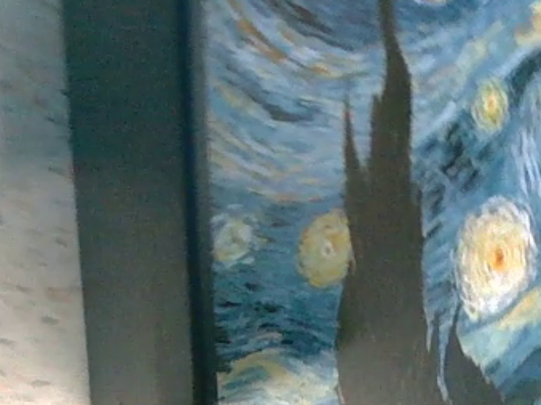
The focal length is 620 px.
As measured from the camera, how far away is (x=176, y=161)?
8.4cm

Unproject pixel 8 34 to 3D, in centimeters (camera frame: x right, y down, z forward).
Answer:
(-5.4, -3.5, 13.8)

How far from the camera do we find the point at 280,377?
0.091m

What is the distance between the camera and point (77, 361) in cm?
15.4

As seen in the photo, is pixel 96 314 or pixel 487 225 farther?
pixel 96 314

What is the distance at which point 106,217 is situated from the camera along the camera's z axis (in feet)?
0.401

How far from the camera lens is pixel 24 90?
0.462 feet

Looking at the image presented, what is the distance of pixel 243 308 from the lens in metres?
0.087

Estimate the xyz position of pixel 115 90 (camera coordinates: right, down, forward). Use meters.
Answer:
(-0.025, -0.019, 0.108)

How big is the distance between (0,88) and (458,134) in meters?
0.096

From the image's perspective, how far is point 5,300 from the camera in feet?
0.476

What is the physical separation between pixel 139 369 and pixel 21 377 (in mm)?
53

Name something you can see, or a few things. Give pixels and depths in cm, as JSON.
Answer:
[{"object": "box", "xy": [371, 239], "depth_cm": 9.6}]

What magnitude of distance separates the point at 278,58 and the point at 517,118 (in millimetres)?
51

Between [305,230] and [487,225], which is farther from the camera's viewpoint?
[487,225]

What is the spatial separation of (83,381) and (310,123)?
3.98 inches

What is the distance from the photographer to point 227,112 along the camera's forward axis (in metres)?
0.082

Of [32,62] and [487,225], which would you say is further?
[32,62]
